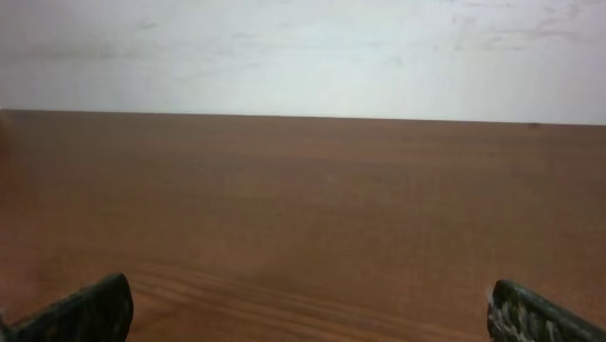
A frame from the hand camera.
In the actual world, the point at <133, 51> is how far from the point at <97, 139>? 18.5cm
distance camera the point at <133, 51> 71.4cm
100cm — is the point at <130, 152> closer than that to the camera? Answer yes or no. yes
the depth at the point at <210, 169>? 53.3cm
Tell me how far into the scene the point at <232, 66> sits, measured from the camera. 66.2cm
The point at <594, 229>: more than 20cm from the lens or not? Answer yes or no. yes
